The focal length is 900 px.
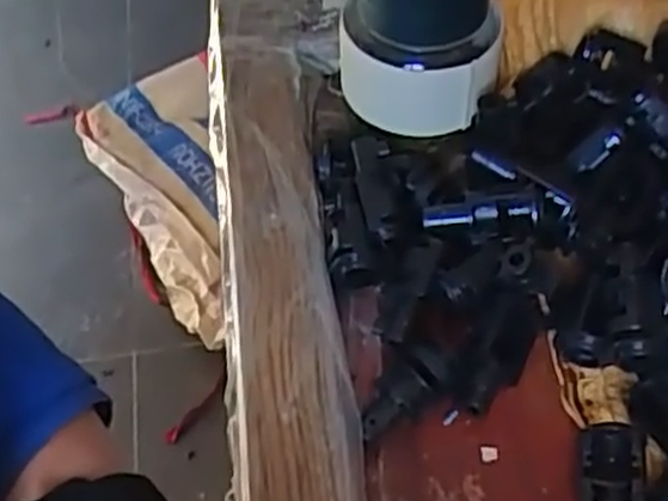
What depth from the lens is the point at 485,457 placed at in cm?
36.6

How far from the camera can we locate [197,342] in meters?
1.250

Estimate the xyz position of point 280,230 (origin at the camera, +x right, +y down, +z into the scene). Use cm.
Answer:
(-2.5, -0.9, 41.9)

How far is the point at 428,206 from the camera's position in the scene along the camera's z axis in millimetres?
414

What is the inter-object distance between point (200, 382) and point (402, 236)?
849mm

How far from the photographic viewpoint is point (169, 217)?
3.872 ft

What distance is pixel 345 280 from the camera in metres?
0.407

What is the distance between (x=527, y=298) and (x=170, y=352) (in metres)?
0.934

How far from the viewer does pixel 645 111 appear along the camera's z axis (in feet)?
1.355

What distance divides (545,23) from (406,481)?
0.252m

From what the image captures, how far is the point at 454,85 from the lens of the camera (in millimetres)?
422

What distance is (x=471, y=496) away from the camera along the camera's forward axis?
0.355m

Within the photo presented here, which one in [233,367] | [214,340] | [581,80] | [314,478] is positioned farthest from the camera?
[214,340]

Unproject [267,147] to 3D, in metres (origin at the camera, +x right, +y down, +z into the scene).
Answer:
(-0.033, -0.051, 0.455)

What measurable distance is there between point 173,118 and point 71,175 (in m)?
0.345

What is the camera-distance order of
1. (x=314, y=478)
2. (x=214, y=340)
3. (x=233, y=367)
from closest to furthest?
(x=314, y=478) → (x=233, y=367) → (x=214, y=340)

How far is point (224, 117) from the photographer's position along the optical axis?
1.595ft

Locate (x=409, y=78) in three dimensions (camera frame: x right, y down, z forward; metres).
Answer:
(0.035, -0.080, 0.420)

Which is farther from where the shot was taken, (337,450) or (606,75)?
(606,75)

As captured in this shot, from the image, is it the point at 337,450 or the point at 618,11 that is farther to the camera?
the point at 618,11

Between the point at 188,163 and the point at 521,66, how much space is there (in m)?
0.751

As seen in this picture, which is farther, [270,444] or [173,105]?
[173,105]

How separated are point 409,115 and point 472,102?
0.031 metres
